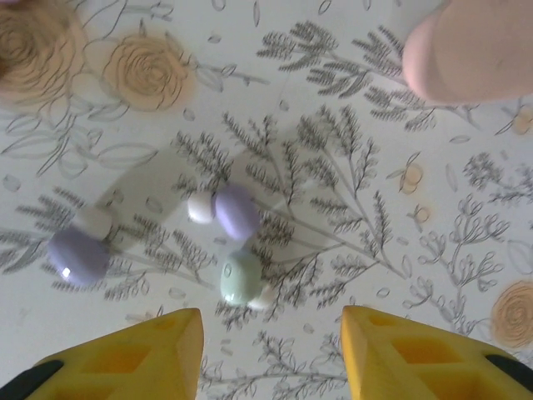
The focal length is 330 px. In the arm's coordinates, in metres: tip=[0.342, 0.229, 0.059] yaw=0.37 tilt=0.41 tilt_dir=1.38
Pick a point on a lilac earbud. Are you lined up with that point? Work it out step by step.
Lilac earbud: pixel (236, 210)
Spot straight below the gripper: (249, 279)
Gap right in the image ≈ -0.006 m
Gap up in the image ≈ 0.030 m
Image right, in the arm's axes = (cos(yaw), sin(yaw)) = (cos(0.37), sin(0.37)) = (0.932, 0.362)
Image up, in the arm's axes = (-sin(yaw), cos(yaw)) = (-0.362, 0.932)
Move = gap right × image right + gap up × image up = -0.006 × (0.932, 0.362) + 0.030 × (-0.362, 0.932) = (-0.016, 0.026) m
Goal = tip + move = (0.342, 0.229) + (-0.016, 0.026) = (0.326, 0.255) m
Length of the move = √((-0.016)² + 0.026²) = 0.031 m
Lined up (within 0.02 m)? 0.031 ≥ 0.02, so no
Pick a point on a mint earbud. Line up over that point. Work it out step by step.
Mint earbud: pixel (241, 277)
Spot straight below the gripper: (249, 279)
Gap right in the image ≈ -0.003 m
Gap up in the image ≈ 0.001 m
Image right, in the arm's axes = (cos(yaw), sin(yaw)) = (cos(0.37), sin(0.37)) = (0.932, 0.362)
Image up, in the arm's axes = (-sin(yaw), cos(yaw)) = (-0.362, 0.932)
Move = gap right × image right + gap up × image up = -0.003 × (0.932, 0.362) + 0.001 × (-0.362, 0.932) = (-0.003, 0.000) m
Goal = tip + move = (0.342, 0.229) + (-0.003, 0.000) = (0.339, 0.229) m
Length of the move = √((-0.003)² + 0.000²) = 0.003 m
Lined up already (within 0.02 m)? 0.003 < 0.02, so yes
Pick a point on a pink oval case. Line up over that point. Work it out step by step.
Pink oval case: pixel (470, 50)
Spot straight below the gripper: (249, 279)
Gap right in the image ≈ 0.081 m
Gap up in the image ≈ 0.088 m
Image right, in the arm's axes = (cos(yaw), sin(yaw)) = (cos(0.37), sin(0.37)) = (0.932, 0.362)
Image up, in the arm's axes = (-sin(yaw), cos(yaw)) = (-0.362, 0.932)
Move = gap right × image right + gap up × image up = 0.081 × (0.932, 0.362) + 0.088 × (-0.362, 0.932) = (0.044, 0.111) m
Goal = tip + move = (0.342, 0.229) + (0.044, 0.111) = (0.386, 0.340) m
Length of the move = √(0.044² + 0.111²) = 0.119 m
Lined up already (within 0.02 m)? 0.119 ≥ 0.02, so no
